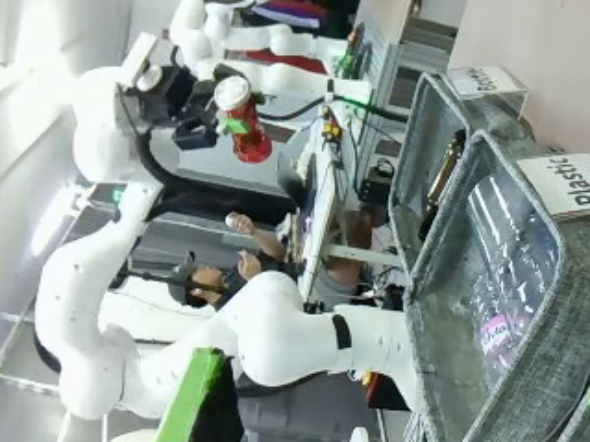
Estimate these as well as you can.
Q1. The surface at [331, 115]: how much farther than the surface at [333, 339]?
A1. 1.70 m

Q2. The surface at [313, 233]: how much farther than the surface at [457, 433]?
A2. 2.16 m

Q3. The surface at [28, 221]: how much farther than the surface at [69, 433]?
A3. 0.80 m

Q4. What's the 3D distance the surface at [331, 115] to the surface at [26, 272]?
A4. 2.58 m

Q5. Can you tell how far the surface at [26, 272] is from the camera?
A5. 4.27 m

